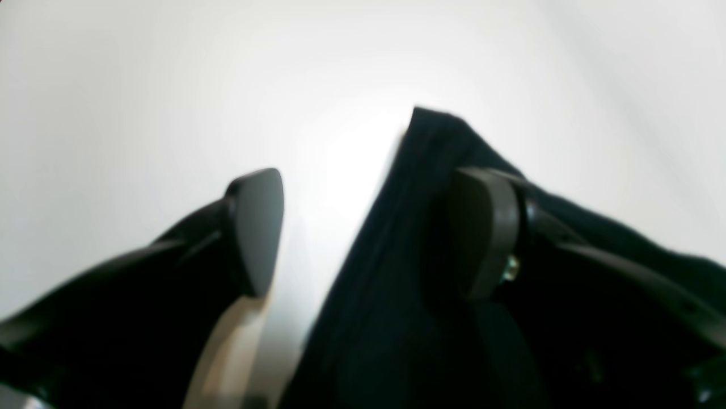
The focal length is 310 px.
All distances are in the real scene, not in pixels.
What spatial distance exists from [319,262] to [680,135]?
0.199 metres

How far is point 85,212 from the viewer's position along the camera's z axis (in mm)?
135

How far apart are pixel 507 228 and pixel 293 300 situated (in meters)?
0.096

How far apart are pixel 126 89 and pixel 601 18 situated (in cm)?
25.4

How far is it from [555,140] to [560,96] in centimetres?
2.5

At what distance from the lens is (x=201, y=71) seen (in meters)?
0.153

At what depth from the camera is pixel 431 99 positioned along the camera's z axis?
0.519 ft

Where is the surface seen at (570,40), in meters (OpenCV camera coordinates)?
(0.110, -0.092, 0.167)

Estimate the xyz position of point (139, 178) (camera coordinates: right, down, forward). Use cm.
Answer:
(-10.5, -1.4, 14.0)

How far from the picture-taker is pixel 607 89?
0.163 m

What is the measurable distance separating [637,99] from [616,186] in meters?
0.052

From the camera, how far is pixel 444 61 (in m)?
0.163

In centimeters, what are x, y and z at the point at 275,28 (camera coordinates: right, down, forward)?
(-4.9, -9.4, 16.0)

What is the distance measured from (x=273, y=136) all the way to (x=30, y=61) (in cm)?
12.4

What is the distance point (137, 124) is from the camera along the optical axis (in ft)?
0.475

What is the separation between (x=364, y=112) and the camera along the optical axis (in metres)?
0.155

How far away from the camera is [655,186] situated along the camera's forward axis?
0.507ft

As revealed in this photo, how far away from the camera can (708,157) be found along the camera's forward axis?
0.158 m
